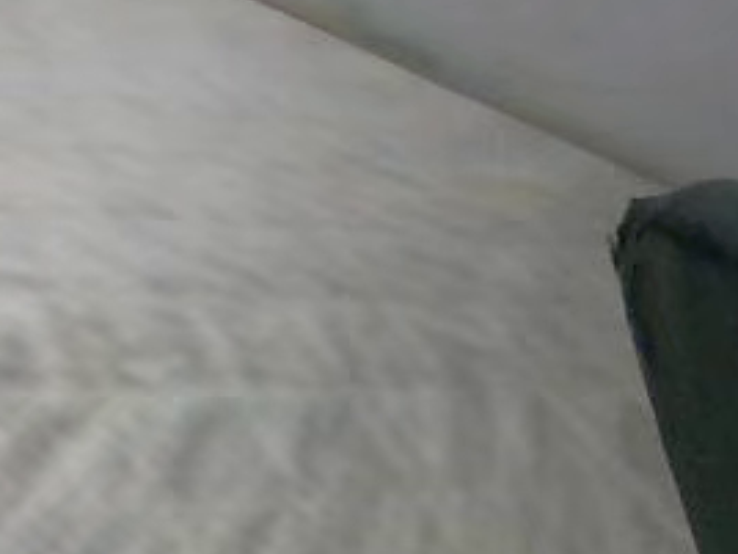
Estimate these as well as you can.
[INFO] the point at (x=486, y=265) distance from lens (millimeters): 1069
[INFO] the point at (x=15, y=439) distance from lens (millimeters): 654
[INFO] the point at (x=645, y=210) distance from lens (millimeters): 109
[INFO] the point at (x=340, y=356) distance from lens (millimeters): 856
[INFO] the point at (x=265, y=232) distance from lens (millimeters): 958
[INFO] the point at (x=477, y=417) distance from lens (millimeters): 868
